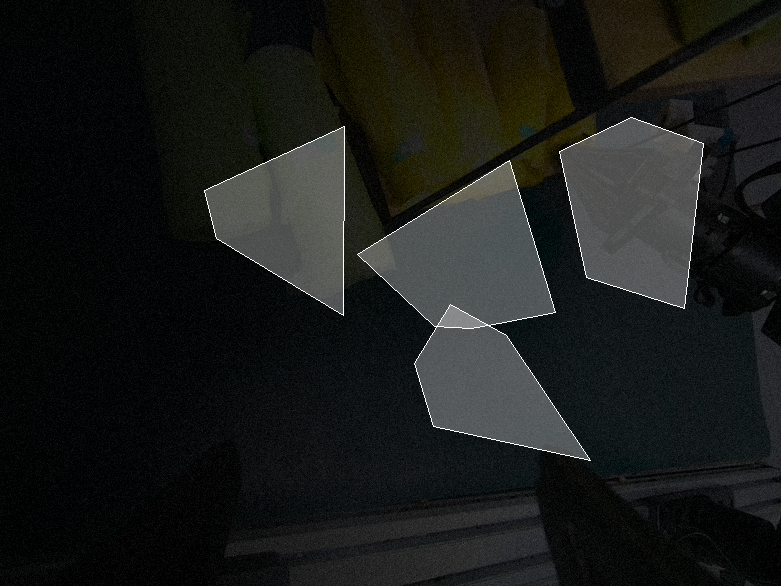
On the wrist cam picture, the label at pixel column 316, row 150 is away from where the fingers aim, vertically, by 6.2 cm up.
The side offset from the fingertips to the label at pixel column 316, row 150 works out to 4.3 cm to the left.
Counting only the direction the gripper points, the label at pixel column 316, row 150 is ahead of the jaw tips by 14.1 cm.
